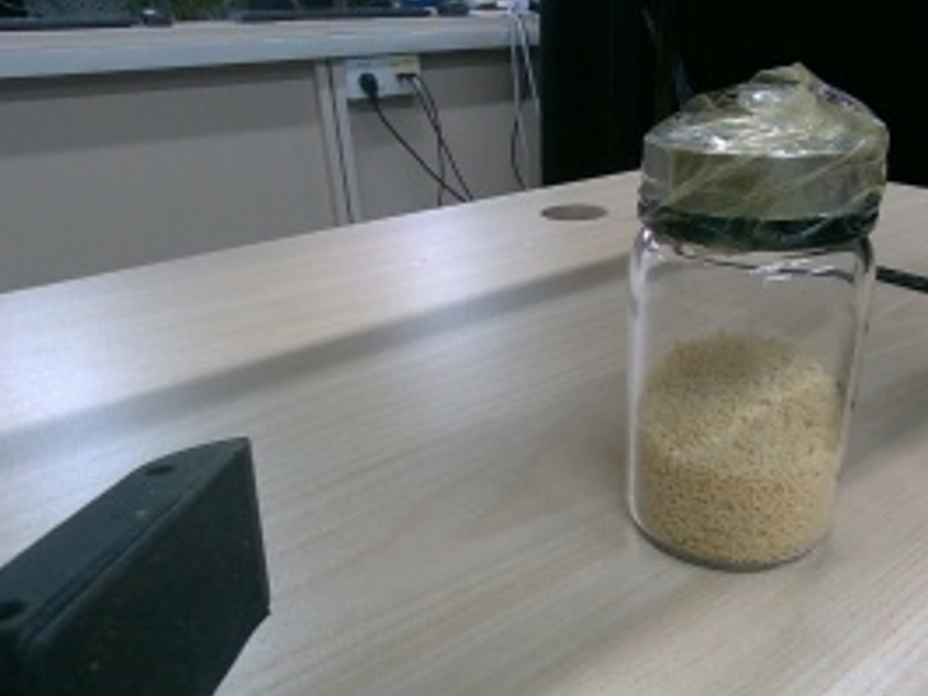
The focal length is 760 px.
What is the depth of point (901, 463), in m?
0.25
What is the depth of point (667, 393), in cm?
18.9
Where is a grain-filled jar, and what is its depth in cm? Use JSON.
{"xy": [765, 162], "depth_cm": 15.5}
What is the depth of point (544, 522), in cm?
22.3
